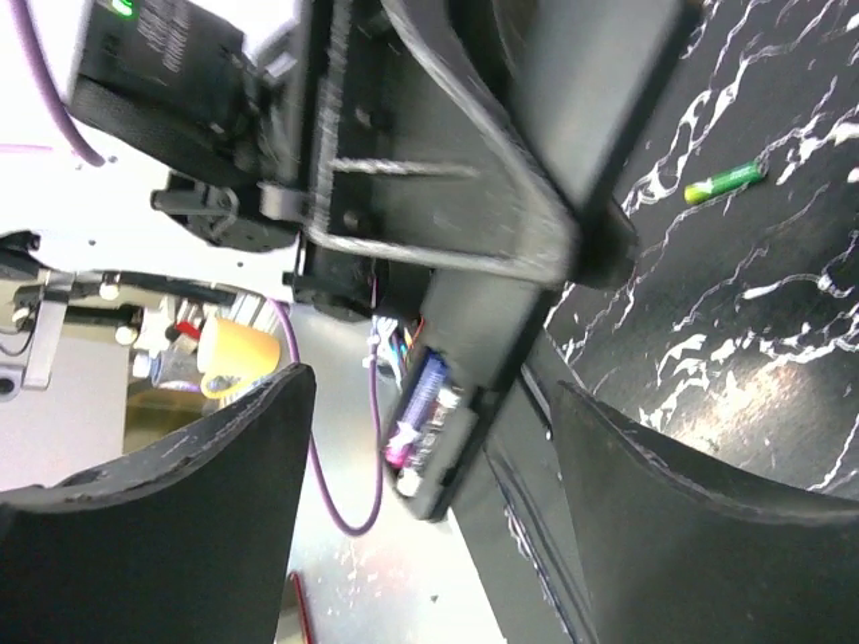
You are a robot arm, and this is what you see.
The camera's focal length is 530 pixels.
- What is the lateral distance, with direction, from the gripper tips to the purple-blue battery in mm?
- Left: 7 mm.
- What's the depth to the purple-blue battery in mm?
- 161 mm.
